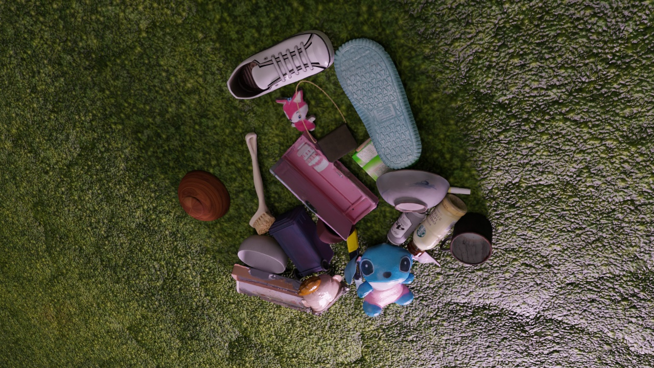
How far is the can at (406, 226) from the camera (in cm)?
106.5
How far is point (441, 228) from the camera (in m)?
1.002
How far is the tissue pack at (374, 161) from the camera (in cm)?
100.3
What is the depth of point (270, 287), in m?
1.273
